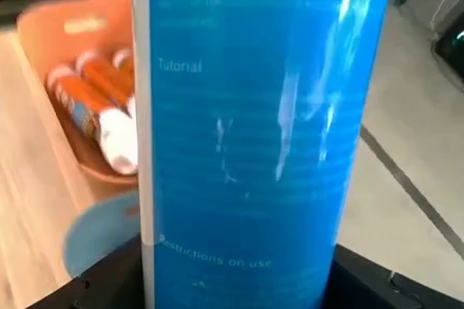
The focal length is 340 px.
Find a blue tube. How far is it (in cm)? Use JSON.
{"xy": [255, 62], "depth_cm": 5.4}
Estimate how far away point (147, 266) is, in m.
0.079
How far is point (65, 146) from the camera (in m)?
0.468
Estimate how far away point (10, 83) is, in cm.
50.4
